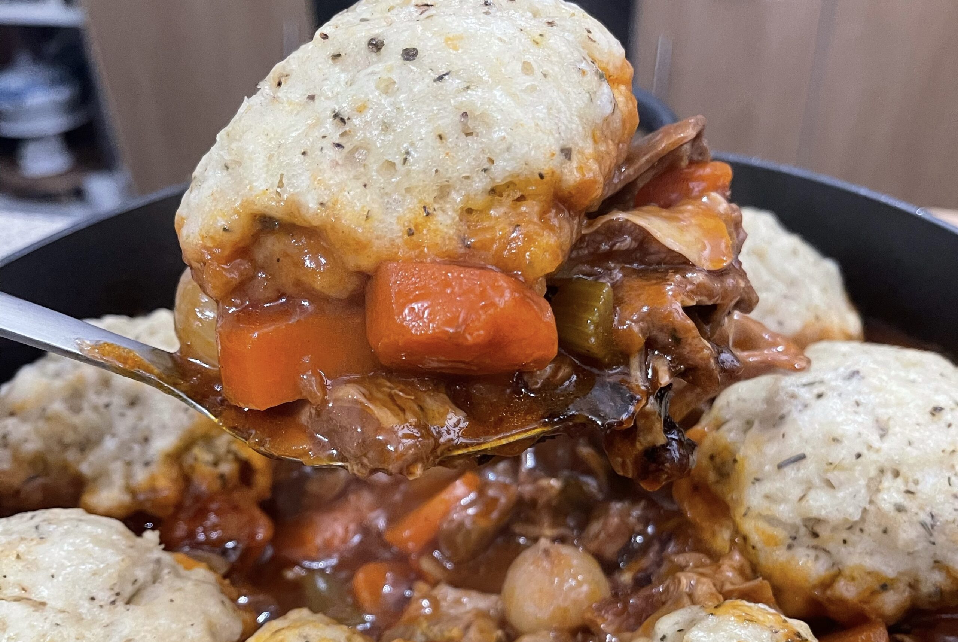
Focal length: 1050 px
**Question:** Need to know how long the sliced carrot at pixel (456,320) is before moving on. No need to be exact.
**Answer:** ~0.03 metres

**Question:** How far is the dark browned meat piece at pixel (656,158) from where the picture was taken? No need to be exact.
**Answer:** ~0.19 metres

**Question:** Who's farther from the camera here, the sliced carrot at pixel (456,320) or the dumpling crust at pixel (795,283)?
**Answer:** The dumpling crust

